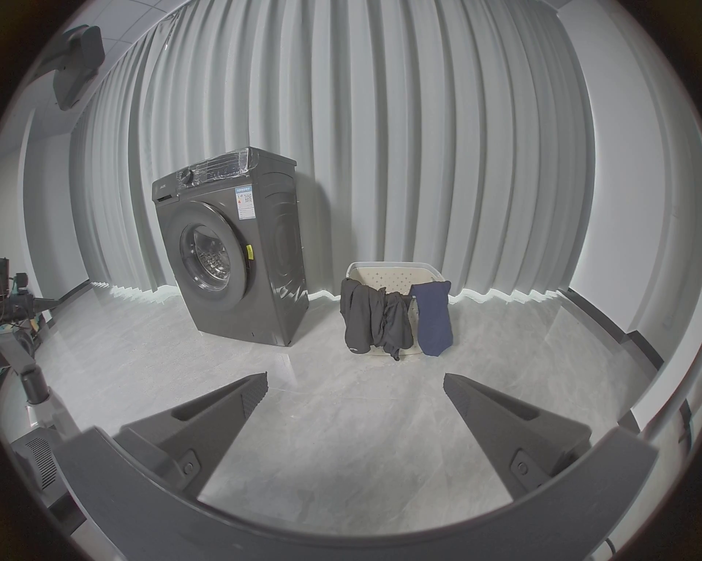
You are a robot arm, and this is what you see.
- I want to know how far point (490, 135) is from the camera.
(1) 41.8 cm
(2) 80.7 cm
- 2
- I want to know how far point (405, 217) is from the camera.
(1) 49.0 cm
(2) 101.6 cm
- 2
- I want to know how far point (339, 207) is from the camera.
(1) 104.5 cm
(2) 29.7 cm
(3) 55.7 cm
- 1
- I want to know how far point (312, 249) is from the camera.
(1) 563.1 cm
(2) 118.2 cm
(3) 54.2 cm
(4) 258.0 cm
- 2
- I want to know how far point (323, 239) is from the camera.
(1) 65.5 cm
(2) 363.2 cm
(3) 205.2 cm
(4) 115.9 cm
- 4
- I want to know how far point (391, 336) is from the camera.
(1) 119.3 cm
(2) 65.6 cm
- 2
